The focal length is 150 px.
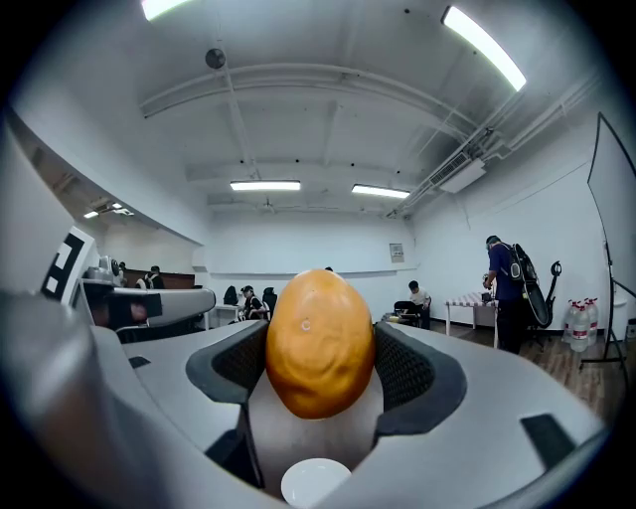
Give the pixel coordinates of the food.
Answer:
(321, 342)

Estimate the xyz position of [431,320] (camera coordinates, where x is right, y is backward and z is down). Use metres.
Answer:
(3.269, -3.490, 2.052)

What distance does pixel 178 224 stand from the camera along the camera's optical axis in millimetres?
2636

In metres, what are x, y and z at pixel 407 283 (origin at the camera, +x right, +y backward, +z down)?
(2.777, -4.187, 1.073)

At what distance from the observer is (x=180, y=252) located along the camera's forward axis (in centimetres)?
342.8

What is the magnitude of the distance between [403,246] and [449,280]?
1.703 metres

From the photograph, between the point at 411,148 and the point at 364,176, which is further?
the point at 364,176

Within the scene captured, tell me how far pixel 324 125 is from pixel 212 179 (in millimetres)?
2679

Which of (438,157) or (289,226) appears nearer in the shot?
(438,157)

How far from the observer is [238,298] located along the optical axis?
12.015 ft

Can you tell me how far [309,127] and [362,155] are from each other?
47.63 inches

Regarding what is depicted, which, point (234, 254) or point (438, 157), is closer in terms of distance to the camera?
point (438, 157)

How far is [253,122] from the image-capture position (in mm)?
2014

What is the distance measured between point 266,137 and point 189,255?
378.5cm

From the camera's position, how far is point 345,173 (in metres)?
3.258

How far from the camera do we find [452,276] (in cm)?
299.6

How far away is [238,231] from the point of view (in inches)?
160.85

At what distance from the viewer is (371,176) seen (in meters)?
3.333
